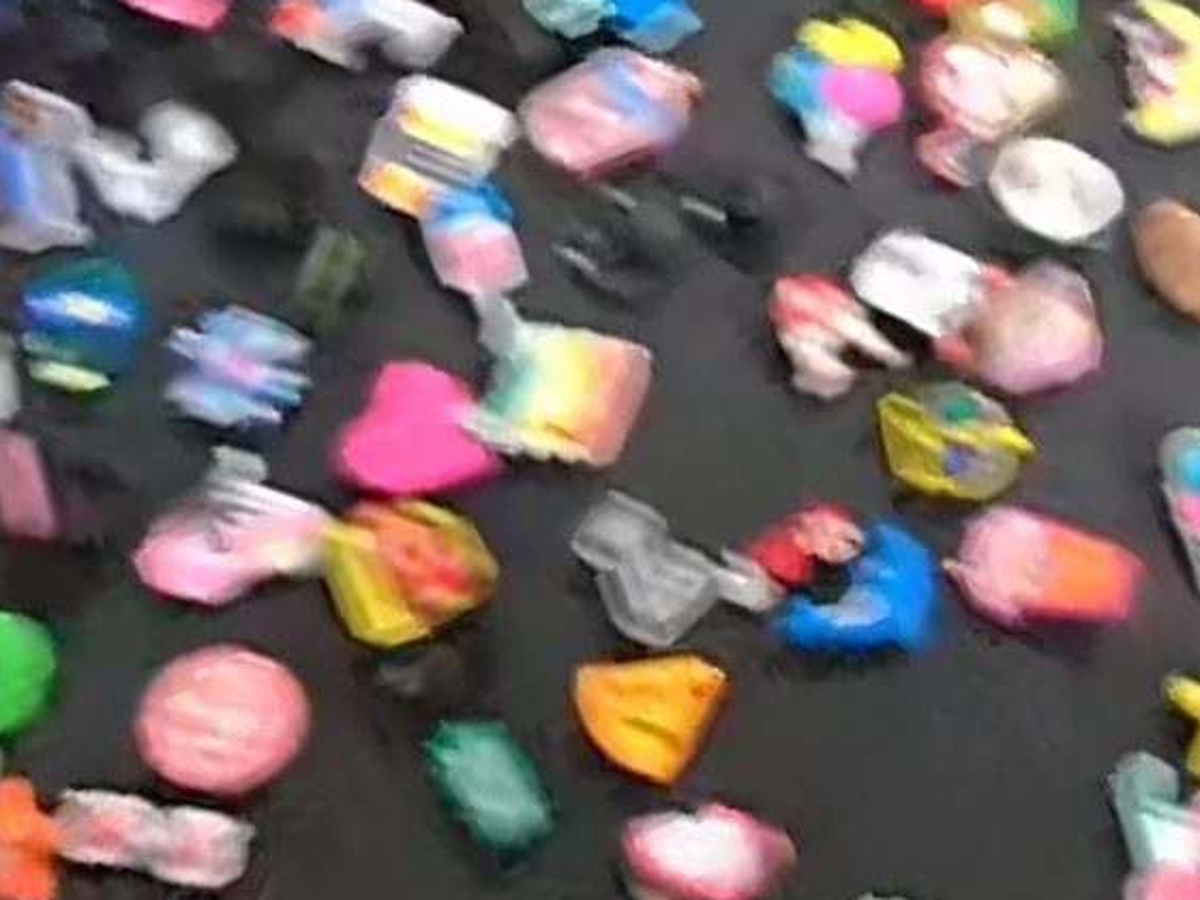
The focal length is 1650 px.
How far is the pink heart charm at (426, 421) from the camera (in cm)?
33.8
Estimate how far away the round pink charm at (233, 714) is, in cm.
32.4
